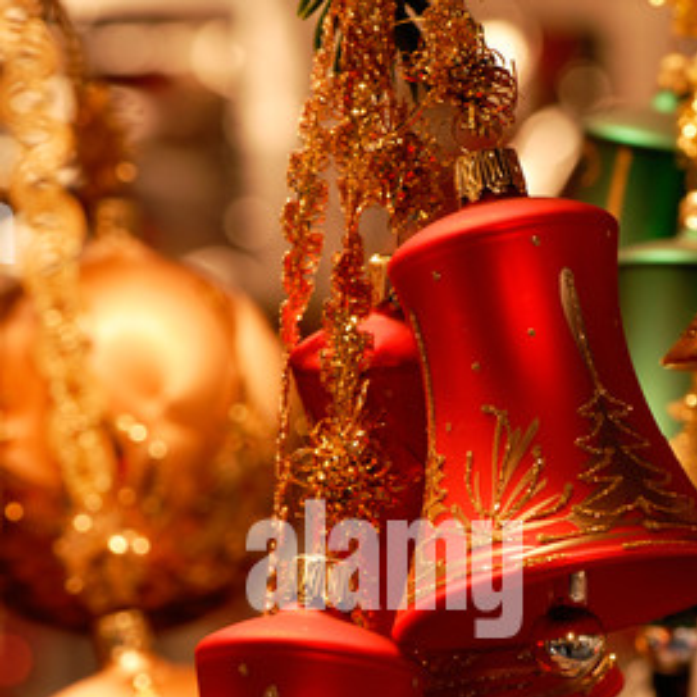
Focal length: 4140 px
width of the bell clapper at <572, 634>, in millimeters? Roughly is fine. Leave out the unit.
12
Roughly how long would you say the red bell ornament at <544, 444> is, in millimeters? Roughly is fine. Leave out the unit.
80
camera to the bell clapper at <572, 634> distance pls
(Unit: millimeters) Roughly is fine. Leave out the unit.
686
